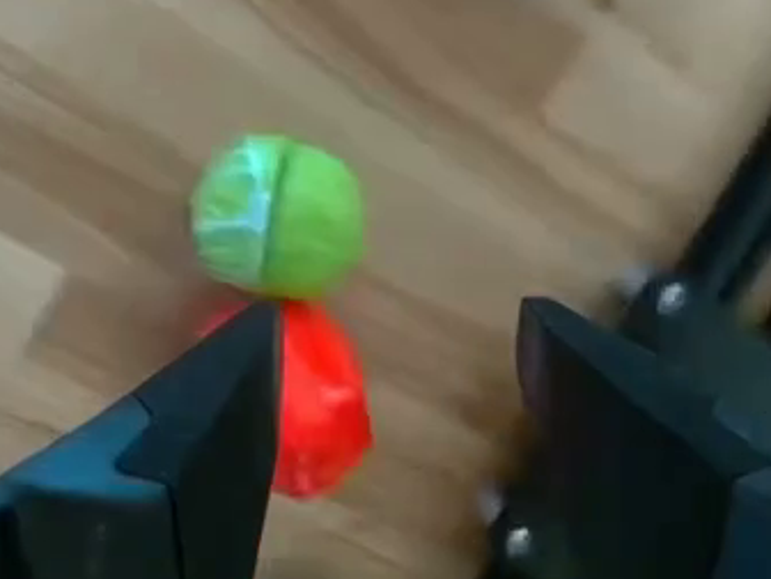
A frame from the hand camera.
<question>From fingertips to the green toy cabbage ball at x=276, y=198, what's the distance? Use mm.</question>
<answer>About 114 millimetres</answer>
